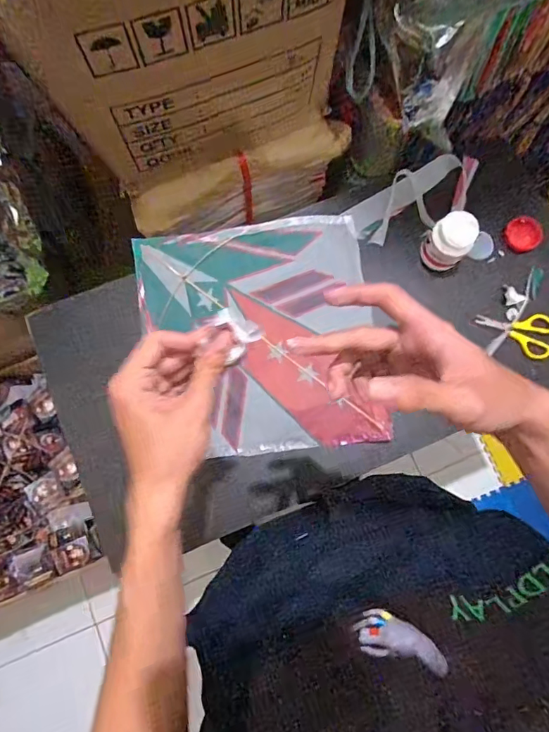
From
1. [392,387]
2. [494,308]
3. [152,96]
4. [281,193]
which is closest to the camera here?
[392,387]

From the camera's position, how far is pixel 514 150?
999 mm

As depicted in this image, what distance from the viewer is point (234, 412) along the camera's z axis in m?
0.650

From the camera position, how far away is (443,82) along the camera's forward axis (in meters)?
0.703

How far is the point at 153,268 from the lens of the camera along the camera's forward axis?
0.673m

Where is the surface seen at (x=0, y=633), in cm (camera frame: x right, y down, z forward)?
(-74.2, 72.5, 125.5)

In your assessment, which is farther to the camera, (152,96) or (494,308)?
(494,308)

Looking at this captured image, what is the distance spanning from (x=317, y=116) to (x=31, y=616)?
58.01 inches

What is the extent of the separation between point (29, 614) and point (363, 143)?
148.8 cm

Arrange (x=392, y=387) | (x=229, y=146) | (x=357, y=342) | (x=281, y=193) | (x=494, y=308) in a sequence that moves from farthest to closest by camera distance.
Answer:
1. (x=281, y=193)
2. (x=229, y=146)
3. (x=494, y=308)
4. (x=357, y=342)
5. (x=392, y=387)

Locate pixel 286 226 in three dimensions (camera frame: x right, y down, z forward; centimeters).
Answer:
(1.8, -21.1, 70.2)

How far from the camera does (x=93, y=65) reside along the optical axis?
0.536 meters

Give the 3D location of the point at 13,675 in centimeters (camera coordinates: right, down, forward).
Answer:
(-71.1, 84.1, 126.1)

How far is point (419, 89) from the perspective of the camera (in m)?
0.727

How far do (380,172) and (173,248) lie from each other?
0.454m

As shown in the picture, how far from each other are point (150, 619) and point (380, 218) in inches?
23.87

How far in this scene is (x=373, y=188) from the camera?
91.6cm

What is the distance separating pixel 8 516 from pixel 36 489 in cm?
7.3

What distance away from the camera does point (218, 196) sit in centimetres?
87.6

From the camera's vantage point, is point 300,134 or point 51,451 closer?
point 300,134

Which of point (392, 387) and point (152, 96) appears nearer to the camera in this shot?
point (392, 387)

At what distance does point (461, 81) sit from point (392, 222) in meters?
0.241

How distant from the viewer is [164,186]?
2.647ft
